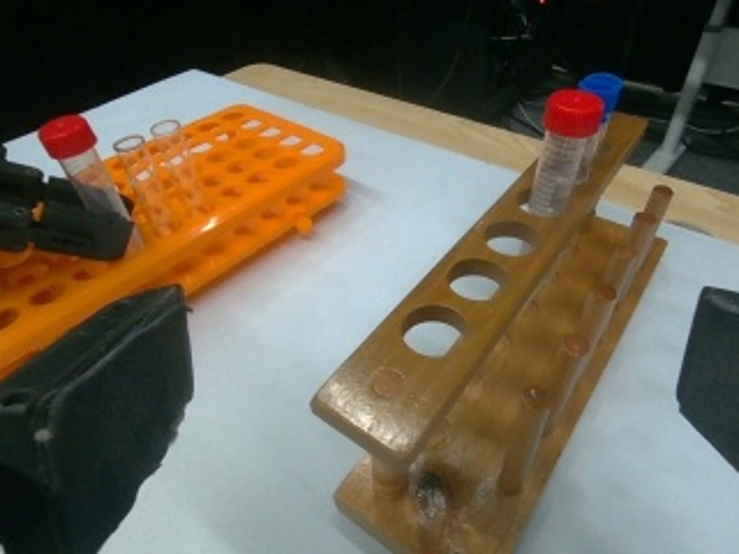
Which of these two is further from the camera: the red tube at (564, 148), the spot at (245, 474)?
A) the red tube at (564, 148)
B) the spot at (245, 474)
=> B)
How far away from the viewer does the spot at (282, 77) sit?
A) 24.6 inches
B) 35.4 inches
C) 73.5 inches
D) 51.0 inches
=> A)
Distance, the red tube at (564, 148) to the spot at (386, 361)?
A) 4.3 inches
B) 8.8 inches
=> A)
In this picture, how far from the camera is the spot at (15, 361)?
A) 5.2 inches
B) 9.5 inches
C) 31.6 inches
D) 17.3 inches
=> B)
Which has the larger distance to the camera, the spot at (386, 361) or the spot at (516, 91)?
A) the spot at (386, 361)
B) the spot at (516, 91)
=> B)
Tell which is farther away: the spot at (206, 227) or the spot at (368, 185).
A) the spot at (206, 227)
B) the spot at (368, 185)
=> B)
